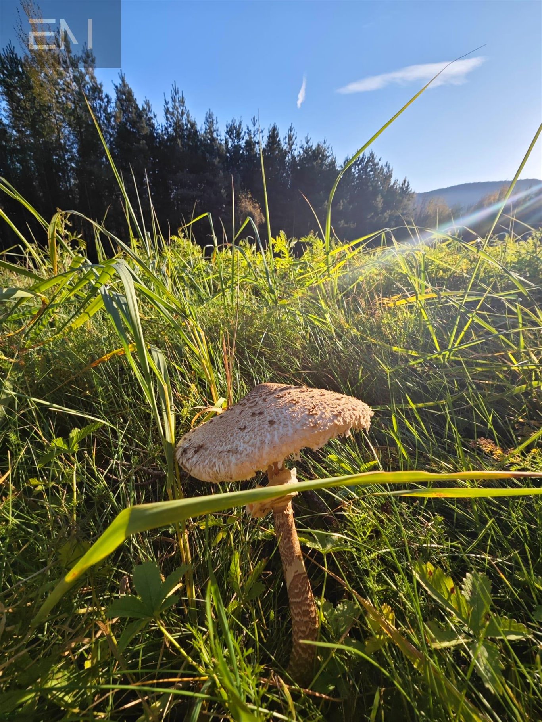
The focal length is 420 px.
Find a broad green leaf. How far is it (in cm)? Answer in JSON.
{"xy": [477, 599], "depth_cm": 32.2}
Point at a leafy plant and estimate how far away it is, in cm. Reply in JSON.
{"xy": [470, 621], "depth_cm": 31.6}
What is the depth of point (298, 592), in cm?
38.3
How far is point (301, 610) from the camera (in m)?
0.379
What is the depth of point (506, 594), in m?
0.367
